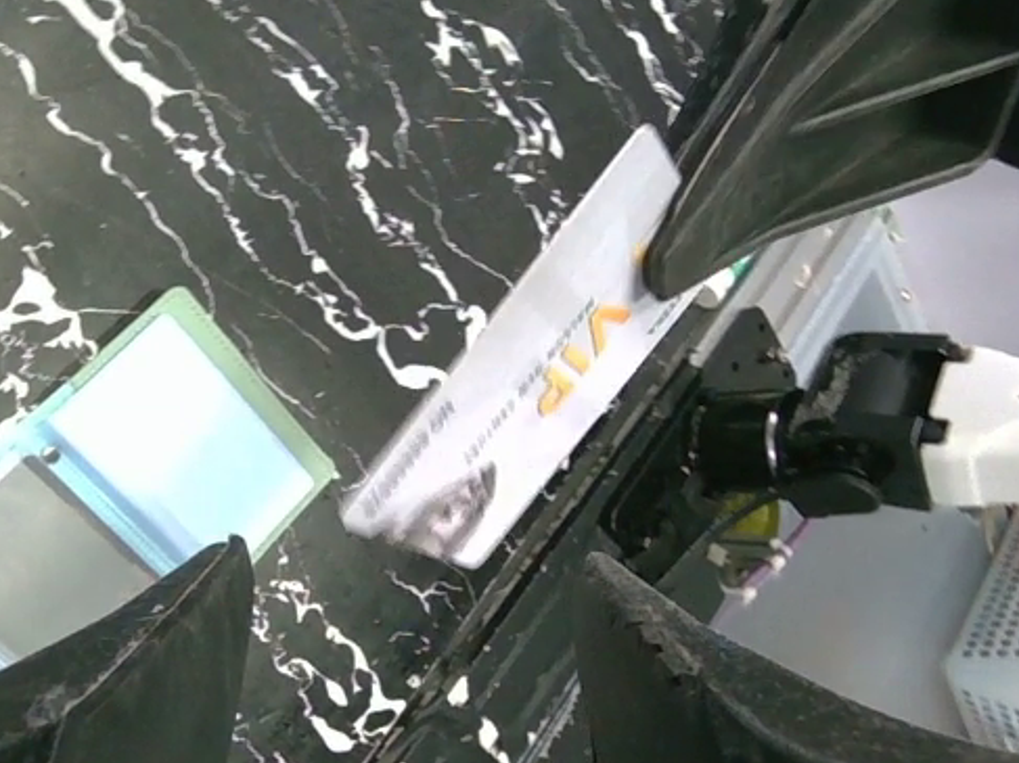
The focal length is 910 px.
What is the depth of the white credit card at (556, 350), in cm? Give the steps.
Real span ≈ 7.7 cm
Endpoints: (404, 544), (658, 222)
Span in the image = √((658 − 404)² + (544 − 222)²) = 410 px
Depth = focal length × real span ÷ span in the image = 910 × 7.7 ÷ 410 = 17.1 cm
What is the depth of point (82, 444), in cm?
33.1
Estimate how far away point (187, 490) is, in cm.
35.0
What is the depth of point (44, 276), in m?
0.333
